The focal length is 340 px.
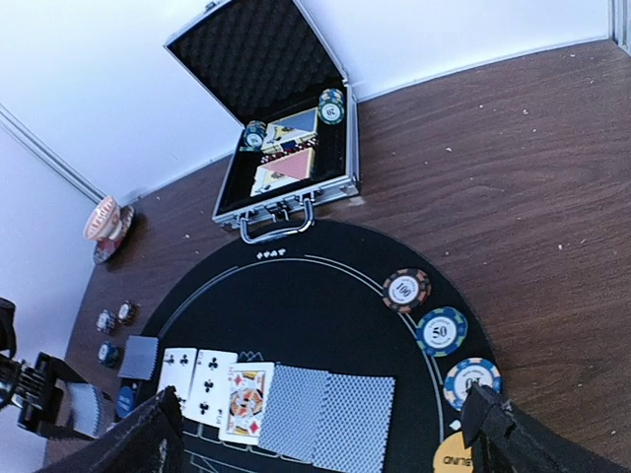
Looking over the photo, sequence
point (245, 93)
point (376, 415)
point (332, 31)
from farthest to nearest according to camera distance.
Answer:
point (245, 93)
point (332, 31)
point (376, 415)

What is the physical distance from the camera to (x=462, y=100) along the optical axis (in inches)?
15.47

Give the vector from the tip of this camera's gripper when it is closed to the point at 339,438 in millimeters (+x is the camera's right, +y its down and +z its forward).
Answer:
(14, 115, 151)

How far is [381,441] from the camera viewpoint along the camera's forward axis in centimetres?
22.3

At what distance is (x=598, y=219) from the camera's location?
9.05 inches

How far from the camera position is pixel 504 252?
266mm

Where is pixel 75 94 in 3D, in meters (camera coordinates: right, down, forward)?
(-0.495, -0.282, 0.509)

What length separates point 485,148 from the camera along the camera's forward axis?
13.20 inches

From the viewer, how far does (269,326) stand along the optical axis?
1.116 ft

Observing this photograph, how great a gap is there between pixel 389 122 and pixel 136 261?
50.6cm

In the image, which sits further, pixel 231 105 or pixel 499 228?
pixel 231 105

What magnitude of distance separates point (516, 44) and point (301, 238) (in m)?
0.43

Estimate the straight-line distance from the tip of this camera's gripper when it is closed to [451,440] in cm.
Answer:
17.2

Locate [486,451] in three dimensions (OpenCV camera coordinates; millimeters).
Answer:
(49, 65, 76)

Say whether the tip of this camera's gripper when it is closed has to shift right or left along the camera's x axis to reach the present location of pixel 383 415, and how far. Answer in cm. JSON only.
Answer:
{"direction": "right", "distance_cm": 4.8}

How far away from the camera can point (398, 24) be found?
0.40 m

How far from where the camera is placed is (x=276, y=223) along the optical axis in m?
0.41

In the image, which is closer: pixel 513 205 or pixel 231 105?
pixel 513 205

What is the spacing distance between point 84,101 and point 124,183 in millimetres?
246

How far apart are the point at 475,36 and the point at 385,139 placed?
8.65 inches

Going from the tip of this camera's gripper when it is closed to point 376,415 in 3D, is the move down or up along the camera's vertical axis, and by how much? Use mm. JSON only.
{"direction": "down", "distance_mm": 91}

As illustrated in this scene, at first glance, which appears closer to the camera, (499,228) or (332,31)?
(499,228)

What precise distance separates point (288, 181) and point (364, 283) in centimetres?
17.4

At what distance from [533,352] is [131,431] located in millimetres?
259

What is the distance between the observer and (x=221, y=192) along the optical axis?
0.47m

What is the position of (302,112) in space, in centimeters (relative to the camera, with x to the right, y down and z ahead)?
(-2.9, -19.0, 50.1)

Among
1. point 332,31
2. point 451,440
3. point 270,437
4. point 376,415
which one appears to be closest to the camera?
point 451,440
